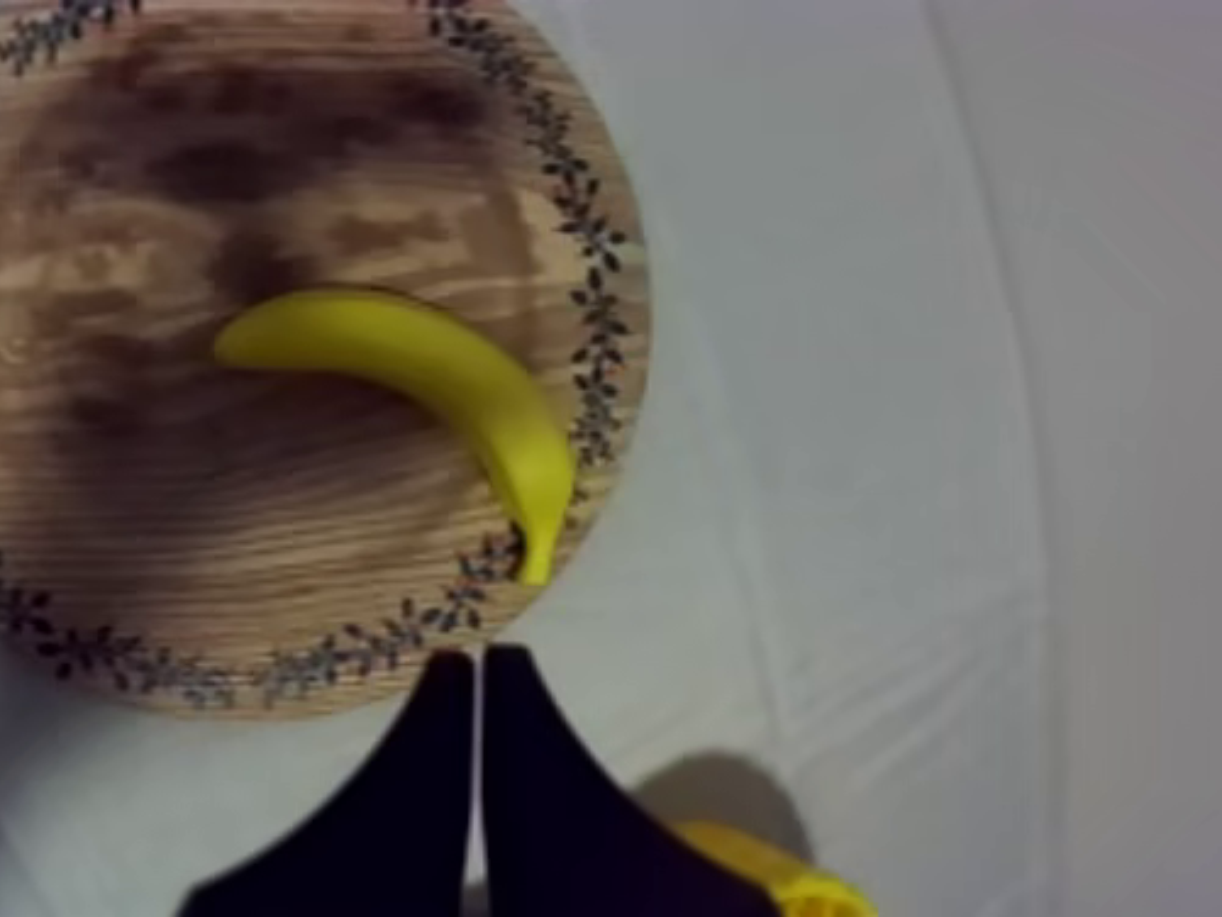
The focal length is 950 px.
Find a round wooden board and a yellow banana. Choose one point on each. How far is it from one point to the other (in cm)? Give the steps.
Round wooden board: at (218, 532), depth ≈ 33.3 cm
Yellow banana: at (371, 335), depth ≈ 31.3 cm
Gap in the image plane ≈ 9.1 cm
Depth gap = 33.3 - 31.3 = 2.0 cm
Straight-line distance = √(gap in the image plane² + depth gap²) = √(9.1² + 2.0²) = 9.3 cm
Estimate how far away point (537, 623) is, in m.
0.382
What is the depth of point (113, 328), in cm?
31.4
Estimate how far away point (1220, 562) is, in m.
0.388
